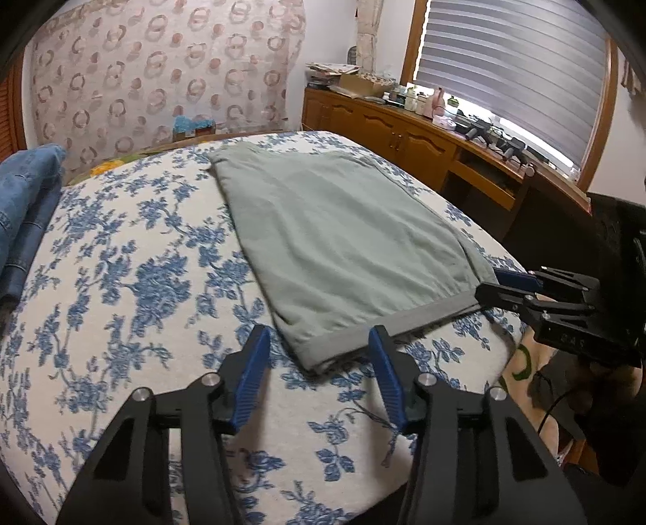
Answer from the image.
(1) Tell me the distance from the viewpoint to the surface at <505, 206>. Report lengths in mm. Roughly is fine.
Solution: ~901 millimetres
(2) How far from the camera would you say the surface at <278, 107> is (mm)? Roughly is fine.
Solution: ~1799 millimetres
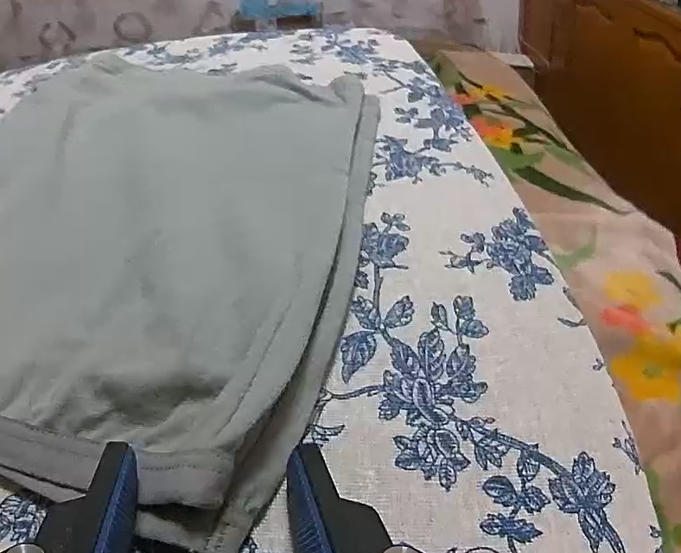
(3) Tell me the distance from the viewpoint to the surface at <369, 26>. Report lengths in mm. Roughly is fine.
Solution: ~1982 millimetres
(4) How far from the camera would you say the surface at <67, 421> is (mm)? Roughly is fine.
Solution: ~125 millimetres
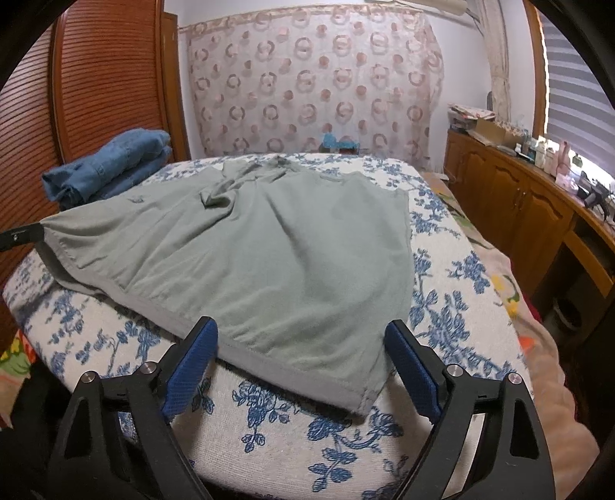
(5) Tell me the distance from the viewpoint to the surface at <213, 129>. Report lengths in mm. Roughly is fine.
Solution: ~1974 millimetres
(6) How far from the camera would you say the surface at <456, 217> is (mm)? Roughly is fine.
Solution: ~765 millimetres
